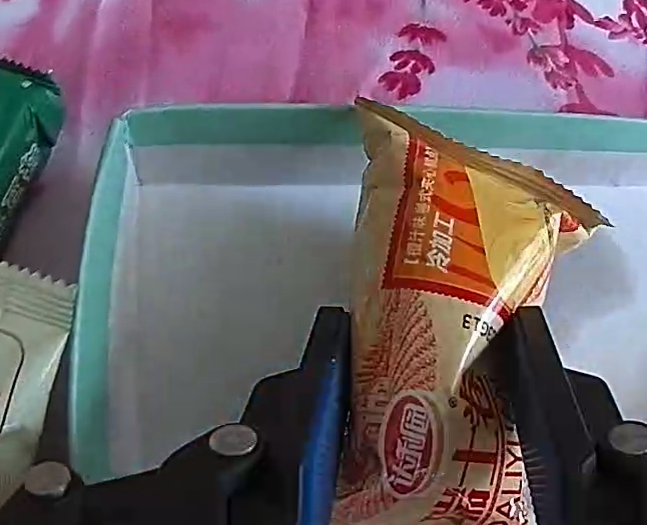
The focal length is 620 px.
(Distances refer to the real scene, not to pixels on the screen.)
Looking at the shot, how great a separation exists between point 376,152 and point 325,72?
6.0cm

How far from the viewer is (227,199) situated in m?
0.158

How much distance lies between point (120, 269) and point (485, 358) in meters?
0.082

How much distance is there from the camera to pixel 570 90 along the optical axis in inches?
7.52

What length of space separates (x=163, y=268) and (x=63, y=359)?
0.043m

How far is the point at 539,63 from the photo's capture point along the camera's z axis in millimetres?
193

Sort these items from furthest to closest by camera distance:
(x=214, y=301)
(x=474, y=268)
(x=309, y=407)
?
(x=214, y=301) → (x=474, y=268) → (x=309, y=407)

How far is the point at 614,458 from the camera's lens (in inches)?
2.90

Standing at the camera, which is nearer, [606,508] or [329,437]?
[606,508]

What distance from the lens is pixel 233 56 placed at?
0.176 meters

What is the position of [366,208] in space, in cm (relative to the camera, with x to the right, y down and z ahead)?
(0.9, -1.1, 12.6)

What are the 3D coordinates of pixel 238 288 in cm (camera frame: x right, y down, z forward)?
(-2.1, 0.7, 15.0)

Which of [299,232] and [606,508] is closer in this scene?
[606,508]

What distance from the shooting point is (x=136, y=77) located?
0.555 ft

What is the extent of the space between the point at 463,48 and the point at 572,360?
0.349ft

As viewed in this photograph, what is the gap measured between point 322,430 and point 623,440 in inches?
1.67

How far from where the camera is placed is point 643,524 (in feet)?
0.201

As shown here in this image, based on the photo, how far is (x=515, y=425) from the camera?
4.10 inches

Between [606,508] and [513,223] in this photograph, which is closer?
[606,508]

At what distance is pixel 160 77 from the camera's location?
170 millimetres

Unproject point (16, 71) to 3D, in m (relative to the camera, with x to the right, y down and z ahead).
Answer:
(-0.084, -0.047, 0.144)

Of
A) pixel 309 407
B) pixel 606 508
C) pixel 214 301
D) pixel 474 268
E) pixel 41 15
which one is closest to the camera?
pixel 606 508
